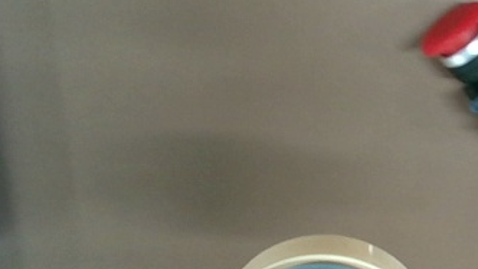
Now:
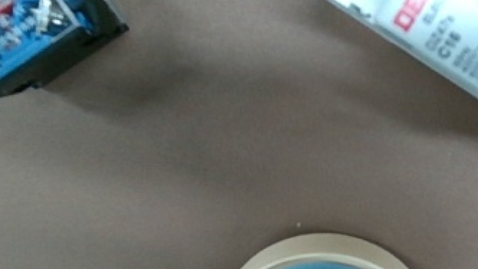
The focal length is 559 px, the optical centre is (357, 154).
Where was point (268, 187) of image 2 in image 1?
out of view
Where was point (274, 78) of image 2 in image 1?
out of view
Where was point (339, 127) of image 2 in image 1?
out of view
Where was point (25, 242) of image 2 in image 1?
out of view
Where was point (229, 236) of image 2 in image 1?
out of view
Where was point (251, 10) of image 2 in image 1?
out of view
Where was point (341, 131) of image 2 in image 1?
out of view
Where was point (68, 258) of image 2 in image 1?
out of view
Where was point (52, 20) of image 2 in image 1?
out of view
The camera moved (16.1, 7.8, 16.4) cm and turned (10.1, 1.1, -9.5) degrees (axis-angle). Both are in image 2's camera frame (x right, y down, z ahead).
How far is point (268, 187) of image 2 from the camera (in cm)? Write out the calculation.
Same point in image 1: out of view, so can't triangulate
Depth by eye ≈ 16.0 cm
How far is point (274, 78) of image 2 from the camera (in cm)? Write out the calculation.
Same point in image 1: out of view, so can't triangulate
Depth by eye ≈ 15.4 cm
